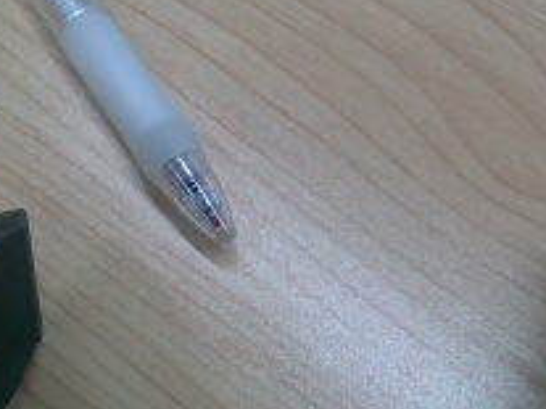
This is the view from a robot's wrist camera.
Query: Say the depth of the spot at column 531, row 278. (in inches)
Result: 4.0
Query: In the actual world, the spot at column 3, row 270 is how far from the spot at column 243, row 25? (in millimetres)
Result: 76
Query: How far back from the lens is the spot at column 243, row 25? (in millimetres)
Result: 126
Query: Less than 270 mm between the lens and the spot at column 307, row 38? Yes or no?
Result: yes
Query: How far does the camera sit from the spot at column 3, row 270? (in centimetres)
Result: 7.5
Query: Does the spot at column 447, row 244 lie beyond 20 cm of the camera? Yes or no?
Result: no
